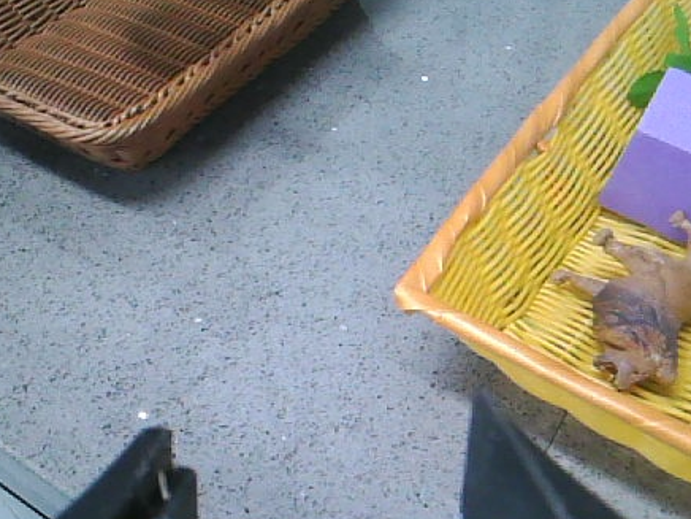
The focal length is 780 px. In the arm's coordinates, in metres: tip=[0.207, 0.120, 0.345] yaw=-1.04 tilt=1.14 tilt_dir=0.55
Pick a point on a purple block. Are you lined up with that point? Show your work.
Purple block: pixel (687, 146)
Spot straight below the gripper: below the image
Offset right in the image ≈ 0.178 m
Offset up in the image ≈ 0.261 m
Image right, in the arm's axes = (cos(yaw), sin(yaw)) = (cos(-1.04), sin(-1.04)) = (0.506, -0.862)
Image up, in the arm's axes = (-sin(yaw), cos(yaw)) = (0.862, 0.506)
Move = offset right × image right + offset up × image up = 0.178 × (0.506, -0.862) + 0.261 × (0.862, 0.506) = (0.315, -0.021) m
Target = tip + move = (0.207, 0.120) + (0.315, -0.021) = (0.522, 0.099) m
Distance to move = √(0.315² + (-0.021)²) = 0.316 m
Lined up (within 0.02 m)? 0.316 ≥ 0.02, so no
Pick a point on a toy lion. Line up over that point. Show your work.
Toy lion: pixel (655, 307)
Spot straight below the gripper: below the image
Offset right in the image ≈ 0.145 m
Offset up in the image ≈ 0.183 m
Image right, in the arm's axes = (cos(yaw), sin(yaw)) = (cos(-1.04), sin(-1.04)) = (0.506, -0.862)
Image up, in the arm's axes = (-sin(yaw), cos(yaw)) = (0.862, 0.506)
Move = offset right × image right + offset up × image up = 0.145 × (0.506, -0.862) + 0.183 × (0.862, 0.506) = (0.231, -0.032) m
Target = tip + move = (0.207, 0.120) + (0.231, -0.032) = (0.438, 0.088) m
Distance to move = √(0.231² + (-0.032)²) = 0.233 m
Lined up before moving (within 0.02 m)? 0.233 ≥ 0.02, so no
